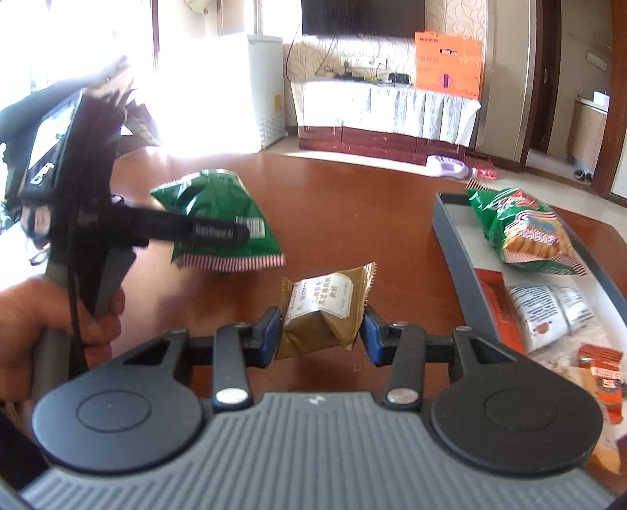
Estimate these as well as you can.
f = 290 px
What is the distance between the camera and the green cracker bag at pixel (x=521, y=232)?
212 mm
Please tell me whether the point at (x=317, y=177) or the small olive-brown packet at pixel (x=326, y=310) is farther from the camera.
the point at (x=317, y=177)
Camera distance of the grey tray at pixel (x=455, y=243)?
257 mm
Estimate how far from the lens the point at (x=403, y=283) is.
263 mm
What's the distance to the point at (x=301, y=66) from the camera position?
2094 mm
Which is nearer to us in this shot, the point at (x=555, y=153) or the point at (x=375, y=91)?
the point at (x=375, y=91)
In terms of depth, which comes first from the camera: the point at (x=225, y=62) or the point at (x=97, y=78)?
the point at (x=97, y=78)
